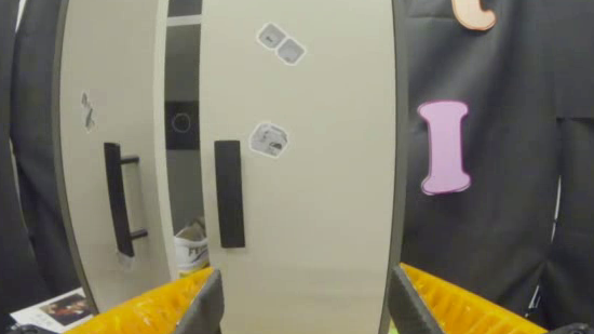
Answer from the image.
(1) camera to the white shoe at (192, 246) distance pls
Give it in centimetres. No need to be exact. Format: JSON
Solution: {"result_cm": 54}
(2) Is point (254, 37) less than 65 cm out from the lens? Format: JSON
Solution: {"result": true}
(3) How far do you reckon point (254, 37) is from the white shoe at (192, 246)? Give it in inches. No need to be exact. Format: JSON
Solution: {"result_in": 15}
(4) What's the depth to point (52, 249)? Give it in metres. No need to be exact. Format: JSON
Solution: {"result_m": 1.03}
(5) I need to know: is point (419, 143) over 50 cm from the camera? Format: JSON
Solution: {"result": true}
